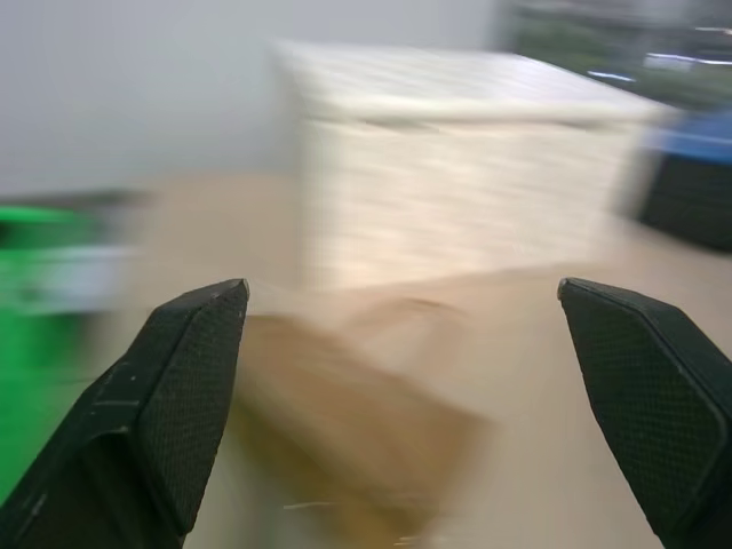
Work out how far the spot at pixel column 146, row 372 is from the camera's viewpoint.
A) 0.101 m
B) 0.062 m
B)
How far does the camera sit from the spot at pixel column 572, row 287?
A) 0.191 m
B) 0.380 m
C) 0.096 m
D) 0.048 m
C)
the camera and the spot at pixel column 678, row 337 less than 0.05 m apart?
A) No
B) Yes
A)
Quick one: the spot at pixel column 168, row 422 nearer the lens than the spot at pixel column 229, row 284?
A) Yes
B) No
A)
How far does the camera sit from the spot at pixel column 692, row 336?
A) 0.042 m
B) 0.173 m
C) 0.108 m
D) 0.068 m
D)
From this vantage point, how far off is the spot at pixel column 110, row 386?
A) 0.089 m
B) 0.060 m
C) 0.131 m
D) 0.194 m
B)
